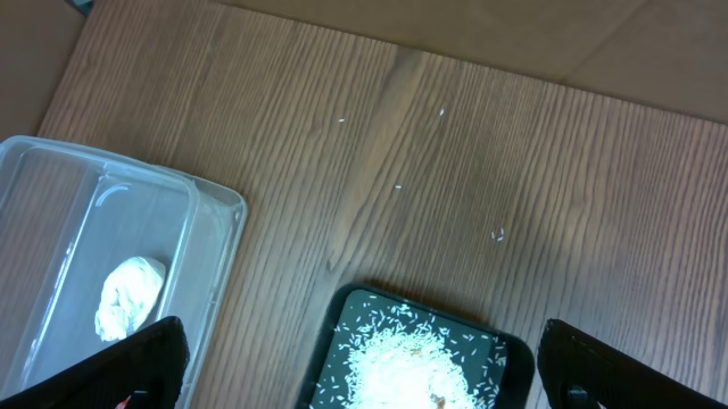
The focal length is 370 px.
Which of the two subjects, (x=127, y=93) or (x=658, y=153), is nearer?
(x=658, y=153)

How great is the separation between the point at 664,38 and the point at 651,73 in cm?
5.1

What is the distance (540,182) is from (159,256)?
410 millimetres

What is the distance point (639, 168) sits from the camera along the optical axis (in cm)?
37.7

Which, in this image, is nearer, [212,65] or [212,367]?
[212,367]

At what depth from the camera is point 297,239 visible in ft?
1.279

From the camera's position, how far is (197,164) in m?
0.410

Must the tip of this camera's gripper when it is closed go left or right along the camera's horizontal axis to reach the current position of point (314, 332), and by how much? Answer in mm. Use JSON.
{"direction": "left", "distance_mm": 47}

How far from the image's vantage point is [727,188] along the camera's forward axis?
0.368 metres

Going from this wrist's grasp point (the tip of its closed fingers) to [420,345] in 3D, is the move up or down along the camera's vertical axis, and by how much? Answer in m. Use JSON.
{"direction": "down", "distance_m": 0.105}

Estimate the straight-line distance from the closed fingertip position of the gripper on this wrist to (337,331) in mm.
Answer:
291

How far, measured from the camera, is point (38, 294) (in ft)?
1.283

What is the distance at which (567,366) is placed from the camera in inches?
3.23

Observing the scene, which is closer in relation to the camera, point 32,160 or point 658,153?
point 32,160

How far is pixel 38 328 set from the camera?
1.274 ft

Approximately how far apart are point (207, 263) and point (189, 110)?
0.180 m

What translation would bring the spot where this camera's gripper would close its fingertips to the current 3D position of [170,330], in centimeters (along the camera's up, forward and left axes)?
(0.4, -0.7, 4.6)

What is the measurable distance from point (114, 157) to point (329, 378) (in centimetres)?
28.0

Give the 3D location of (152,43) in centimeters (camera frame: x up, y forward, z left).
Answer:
(19.0, 43.5, 24.7)

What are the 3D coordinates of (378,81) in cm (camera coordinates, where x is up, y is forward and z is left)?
(13.6, 41.0, -1.9)

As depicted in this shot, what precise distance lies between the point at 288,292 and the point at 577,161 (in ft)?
1.083

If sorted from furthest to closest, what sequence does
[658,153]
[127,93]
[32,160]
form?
[127,93], [658,153], [32,160]

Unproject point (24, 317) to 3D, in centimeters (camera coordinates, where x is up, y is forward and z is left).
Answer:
(-12.1, 38.5, 35.4)

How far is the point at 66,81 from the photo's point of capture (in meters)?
0.437

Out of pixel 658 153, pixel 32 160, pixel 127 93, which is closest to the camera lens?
pixel 32 160

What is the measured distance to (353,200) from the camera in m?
0.392

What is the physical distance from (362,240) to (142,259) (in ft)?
0.716
